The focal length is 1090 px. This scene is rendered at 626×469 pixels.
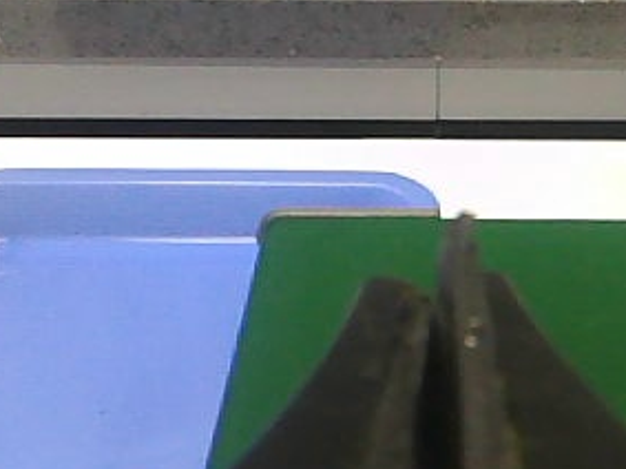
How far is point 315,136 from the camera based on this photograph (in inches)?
25.58

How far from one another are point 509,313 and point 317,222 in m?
0.368

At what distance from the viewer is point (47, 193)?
0.569m

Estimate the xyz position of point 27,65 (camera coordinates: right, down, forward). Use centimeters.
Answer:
(-16.0, -9.6, 63.2)

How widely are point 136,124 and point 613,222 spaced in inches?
12.18

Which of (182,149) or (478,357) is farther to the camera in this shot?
(182,149)

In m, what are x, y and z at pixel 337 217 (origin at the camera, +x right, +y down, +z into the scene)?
(0.010, -0.007, 0.472)

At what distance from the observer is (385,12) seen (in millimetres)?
591

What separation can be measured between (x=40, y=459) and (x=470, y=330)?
1.304 feet

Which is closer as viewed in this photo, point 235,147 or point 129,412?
point 129,412

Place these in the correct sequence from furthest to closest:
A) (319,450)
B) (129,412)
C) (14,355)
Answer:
(14,355) > (129,412) > (319,450)

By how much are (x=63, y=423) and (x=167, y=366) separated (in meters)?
0.049

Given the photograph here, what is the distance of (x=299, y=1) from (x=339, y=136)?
93mm

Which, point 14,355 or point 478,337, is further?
point 14,355

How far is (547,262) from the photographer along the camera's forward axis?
442mm

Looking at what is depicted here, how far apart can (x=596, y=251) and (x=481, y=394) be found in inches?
14.68

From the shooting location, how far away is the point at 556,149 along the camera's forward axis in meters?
0.626

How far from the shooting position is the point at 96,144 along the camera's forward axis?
0.651 m

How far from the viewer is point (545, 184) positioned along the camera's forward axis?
23.60 inches

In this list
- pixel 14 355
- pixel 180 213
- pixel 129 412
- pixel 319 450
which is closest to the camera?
pixel 319 450

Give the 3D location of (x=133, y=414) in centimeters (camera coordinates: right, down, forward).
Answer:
(-7.4, 7.4, 48.3)

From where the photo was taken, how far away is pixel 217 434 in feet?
1.267

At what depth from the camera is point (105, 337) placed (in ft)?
1.712
